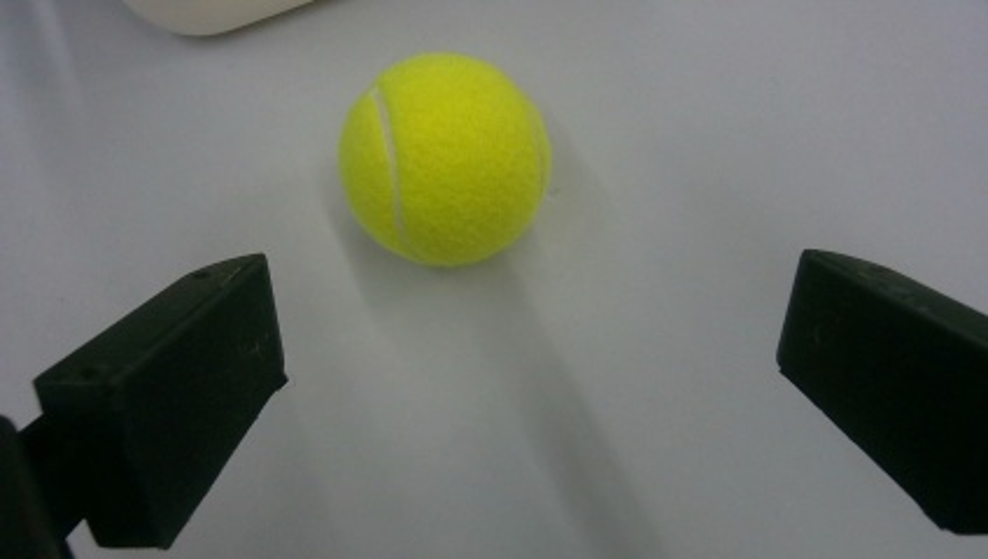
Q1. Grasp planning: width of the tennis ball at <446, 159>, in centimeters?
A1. roughly 6.3 centimeters

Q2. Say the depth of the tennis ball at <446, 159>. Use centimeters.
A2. roughly 13.6 centimeters

